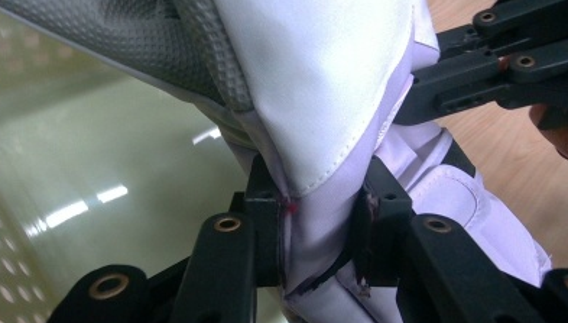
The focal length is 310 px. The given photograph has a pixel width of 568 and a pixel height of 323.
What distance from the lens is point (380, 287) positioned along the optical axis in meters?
0.082

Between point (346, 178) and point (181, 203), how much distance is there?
16.7 cm

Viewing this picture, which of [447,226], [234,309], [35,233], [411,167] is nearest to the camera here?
[234,309]

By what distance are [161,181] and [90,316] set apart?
7.07 inches

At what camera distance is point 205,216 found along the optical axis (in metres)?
0.223

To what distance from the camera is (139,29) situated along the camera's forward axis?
7.7cm

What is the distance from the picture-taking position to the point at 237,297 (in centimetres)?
5.1

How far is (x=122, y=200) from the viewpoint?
20.6 centimetres

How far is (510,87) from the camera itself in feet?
0.364

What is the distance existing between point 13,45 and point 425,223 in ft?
0.795

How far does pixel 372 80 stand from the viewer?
0.242 feet

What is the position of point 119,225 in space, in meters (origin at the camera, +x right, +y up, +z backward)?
(-0.106, -0.041, -0.199)

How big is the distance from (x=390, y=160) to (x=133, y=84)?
0.217 metres

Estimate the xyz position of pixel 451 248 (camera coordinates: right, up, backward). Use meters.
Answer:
(0.034, -0.017, -0.062)

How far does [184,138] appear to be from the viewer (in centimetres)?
24.1

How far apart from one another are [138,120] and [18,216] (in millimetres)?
94

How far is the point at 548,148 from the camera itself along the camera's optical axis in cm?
38.7

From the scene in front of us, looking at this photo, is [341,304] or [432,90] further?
[432,90]

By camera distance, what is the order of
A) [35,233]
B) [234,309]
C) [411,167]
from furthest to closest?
[35,233], [411,167], [234,309]

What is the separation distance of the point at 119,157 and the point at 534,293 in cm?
22.9

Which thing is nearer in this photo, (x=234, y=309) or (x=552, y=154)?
(x=234, y=309)

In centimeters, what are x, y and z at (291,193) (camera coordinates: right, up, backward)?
(0.2, -0.8, -8.0)

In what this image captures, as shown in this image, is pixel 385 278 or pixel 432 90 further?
pixel 432 90
